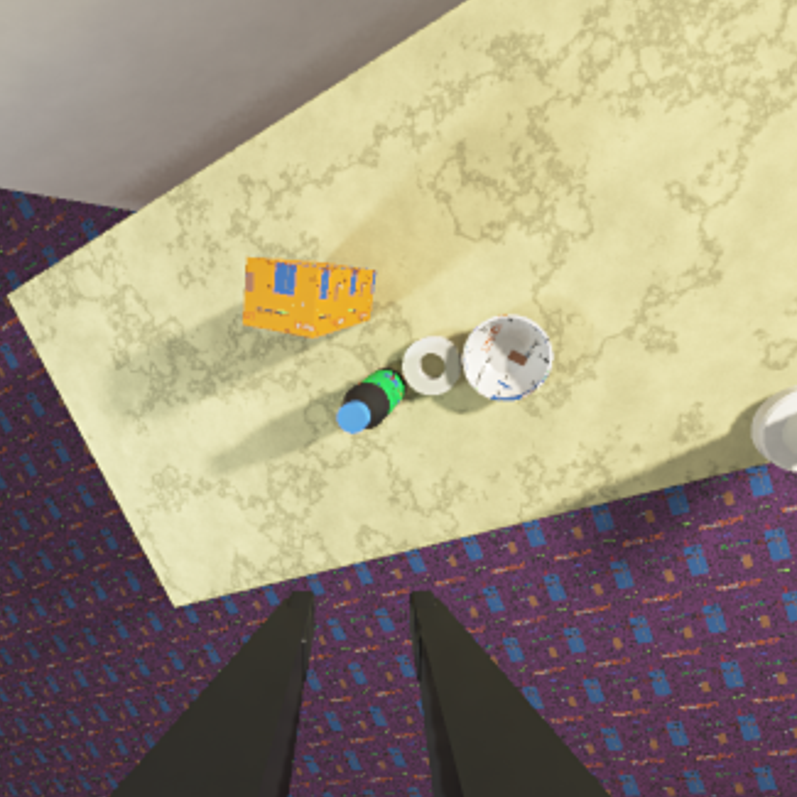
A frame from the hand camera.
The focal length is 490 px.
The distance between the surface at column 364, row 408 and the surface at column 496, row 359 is 18 cm.
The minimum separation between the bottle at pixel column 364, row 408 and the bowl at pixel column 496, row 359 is 8 cm.
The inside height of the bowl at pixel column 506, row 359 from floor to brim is 3 cm.
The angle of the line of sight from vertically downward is 18 degrees.
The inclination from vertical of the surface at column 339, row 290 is 0 degrees.
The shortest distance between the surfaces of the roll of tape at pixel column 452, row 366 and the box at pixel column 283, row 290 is 6 cm.
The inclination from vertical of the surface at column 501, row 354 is 88 degrees.
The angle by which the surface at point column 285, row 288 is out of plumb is 90 degrees.
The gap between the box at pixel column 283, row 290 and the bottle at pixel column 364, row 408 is 6 cm.
